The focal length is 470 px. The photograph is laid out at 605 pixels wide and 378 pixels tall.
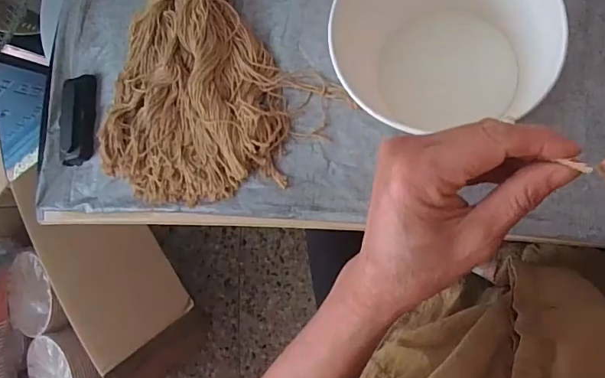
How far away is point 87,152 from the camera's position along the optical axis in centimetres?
56.2

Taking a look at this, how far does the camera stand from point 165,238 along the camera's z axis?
1.279 metres

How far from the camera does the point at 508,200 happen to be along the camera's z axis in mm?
223

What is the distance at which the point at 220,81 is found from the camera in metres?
0.479

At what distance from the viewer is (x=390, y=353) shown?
1.388 ft

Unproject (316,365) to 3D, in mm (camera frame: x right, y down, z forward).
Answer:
(6, 113, 290)

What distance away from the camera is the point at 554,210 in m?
0.393

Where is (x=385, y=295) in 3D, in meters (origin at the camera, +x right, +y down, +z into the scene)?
(0.045, 0.058, 0.252)

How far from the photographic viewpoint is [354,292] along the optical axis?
26.8 centimetres

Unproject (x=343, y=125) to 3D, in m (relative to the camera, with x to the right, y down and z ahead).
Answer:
(0.038, -0.061, 0.455)

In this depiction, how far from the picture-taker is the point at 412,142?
9.08 inches

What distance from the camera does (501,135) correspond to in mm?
208
